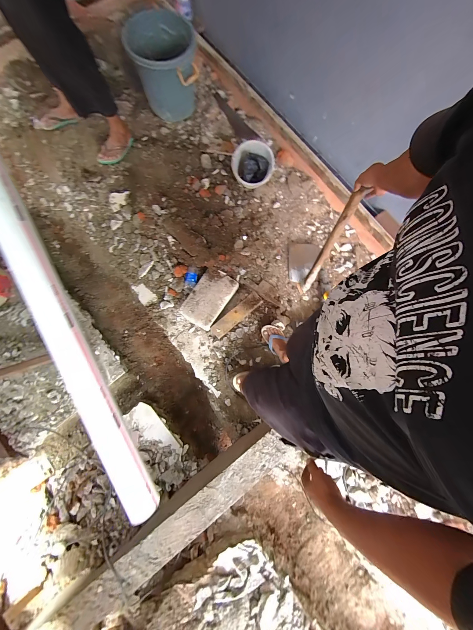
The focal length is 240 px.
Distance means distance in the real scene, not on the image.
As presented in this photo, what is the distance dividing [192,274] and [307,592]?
1.821m

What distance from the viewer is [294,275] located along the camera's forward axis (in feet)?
4.807

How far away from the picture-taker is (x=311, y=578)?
4.312 ft

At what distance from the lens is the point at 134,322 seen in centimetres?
155.6

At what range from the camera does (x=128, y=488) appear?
703 millimetres

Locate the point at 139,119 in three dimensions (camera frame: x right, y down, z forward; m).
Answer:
(-0.614, -1.239, 1.492)

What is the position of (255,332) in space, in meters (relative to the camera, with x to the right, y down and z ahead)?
(0.111, 0.101, 1.357)

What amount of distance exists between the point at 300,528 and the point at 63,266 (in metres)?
2.238

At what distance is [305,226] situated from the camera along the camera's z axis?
60.54 inches

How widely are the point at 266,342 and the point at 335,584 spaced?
1.443 meters

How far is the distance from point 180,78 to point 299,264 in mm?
1308

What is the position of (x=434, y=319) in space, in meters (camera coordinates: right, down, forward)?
(0.143, 0.003, 0.171)

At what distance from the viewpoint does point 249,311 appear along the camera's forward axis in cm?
134.4

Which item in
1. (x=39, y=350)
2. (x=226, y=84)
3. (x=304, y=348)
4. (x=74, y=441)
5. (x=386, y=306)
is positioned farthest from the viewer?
(x=226, y=84)

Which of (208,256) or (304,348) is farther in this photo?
(208,256)

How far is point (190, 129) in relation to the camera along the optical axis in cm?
159.2

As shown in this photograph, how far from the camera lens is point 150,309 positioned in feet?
4.496

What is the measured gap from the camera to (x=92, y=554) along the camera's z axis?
1.064 m

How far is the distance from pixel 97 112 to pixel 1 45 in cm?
89.4

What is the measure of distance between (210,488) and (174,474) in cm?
28.1

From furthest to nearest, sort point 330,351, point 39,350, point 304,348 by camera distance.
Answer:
1. point 39,350
2. point 304,348
3. point 330,351

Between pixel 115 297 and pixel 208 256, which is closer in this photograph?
pixel 208 256

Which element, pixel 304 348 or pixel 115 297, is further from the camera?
pixel 115 297
